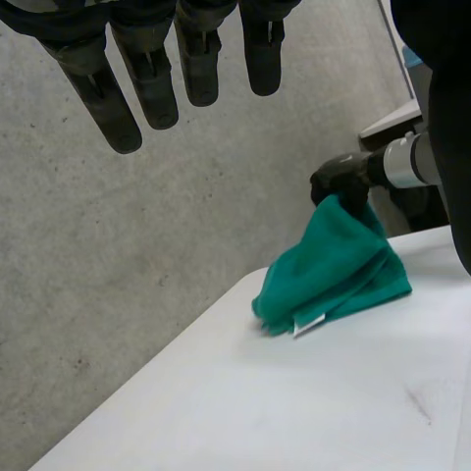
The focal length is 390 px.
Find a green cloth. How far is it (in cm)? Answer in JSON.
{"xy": [343, 270], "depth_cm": 52.5}
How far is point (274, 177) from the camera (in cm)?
112.5
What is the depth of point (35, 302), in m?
0.575
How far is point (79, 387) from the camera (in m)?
0.598
